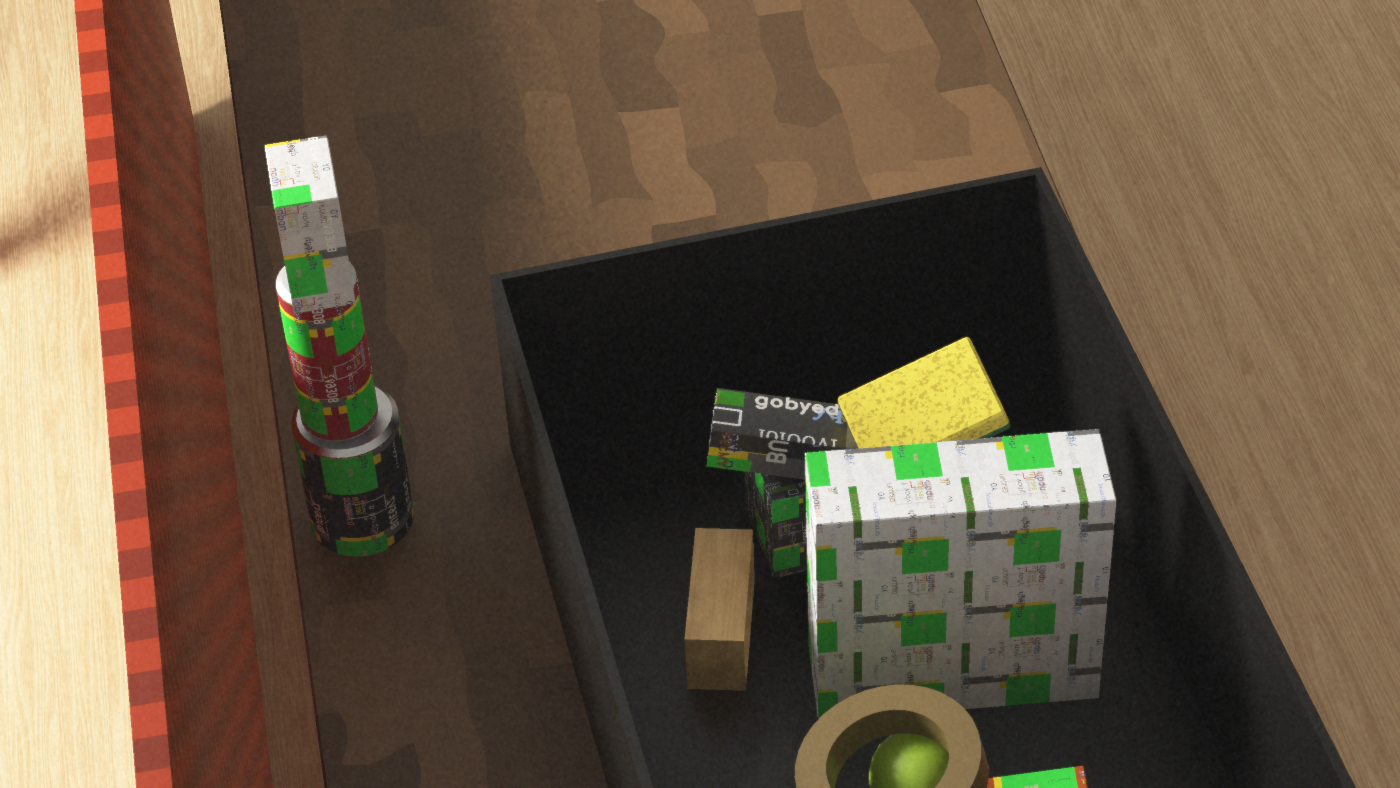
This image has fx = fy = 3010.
The distance from the camera to the sponge at (927, 402) is seven feet.
The box at (960, 568) appears at a camera distance of six feet.
Of the surface at (1253, 562) and the surface at (180, 579), the shallower in depth is the surface at (180, 579).
